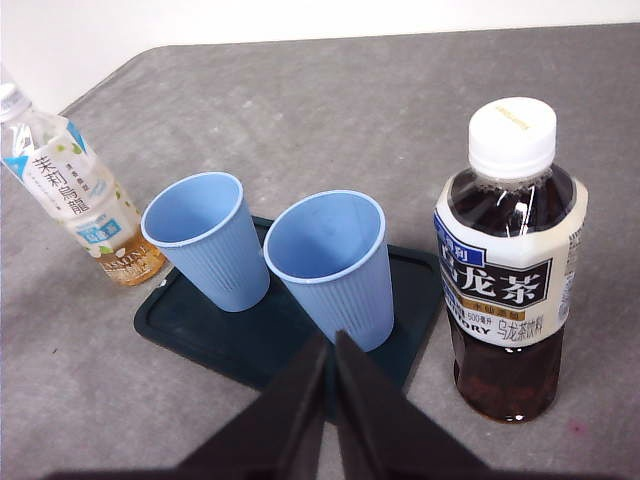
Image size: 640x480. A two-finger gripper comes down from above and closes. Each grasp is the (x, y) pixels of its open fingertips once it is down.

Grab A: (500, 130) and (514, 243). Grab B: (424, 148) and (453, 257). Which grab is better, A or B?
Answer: A

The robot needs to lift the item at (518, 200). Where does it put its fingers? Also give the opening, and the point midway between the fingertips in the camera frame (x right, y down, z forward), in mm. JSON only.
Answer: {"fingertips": [[411, 173], [625, 215]], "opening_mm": 85, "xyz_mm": [74, -19, 188]}

